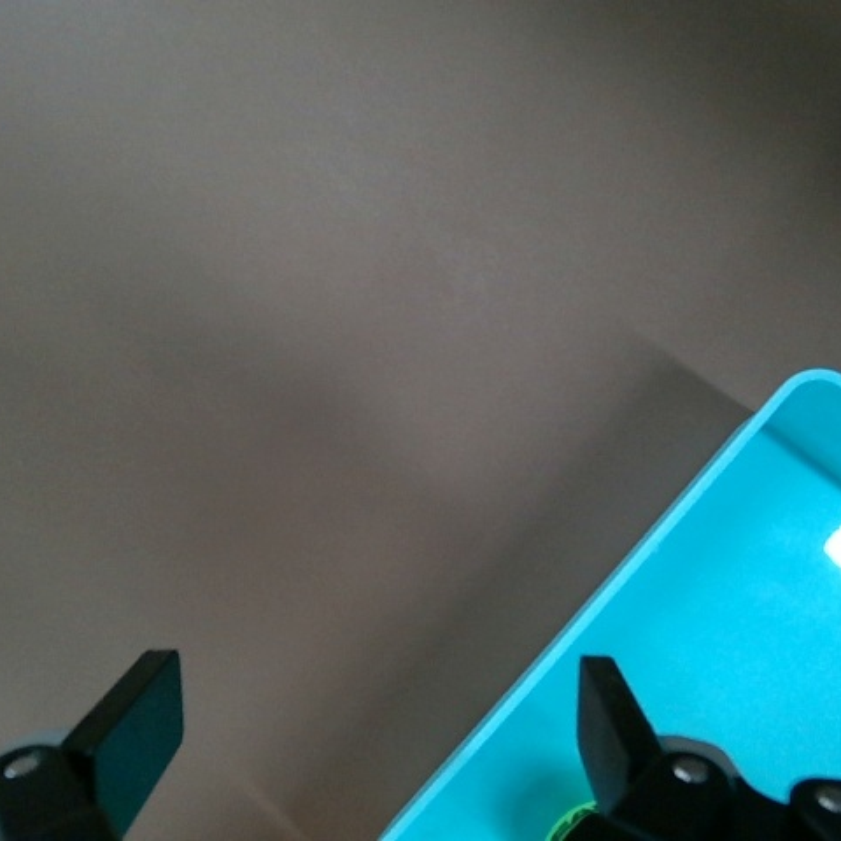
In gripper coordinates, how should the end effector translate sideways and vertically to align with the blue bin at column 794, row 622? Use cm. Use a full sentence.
Aligning the claw with the blue bin at column 794, row 622 in the gripper's frame takes 19.3 centimeters right and 5.8 centimeters down.
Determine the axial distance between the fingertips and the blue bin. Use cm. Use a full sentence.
The remaining forward travel before the fingers are even with the blue bin is 16.2 centimeters.
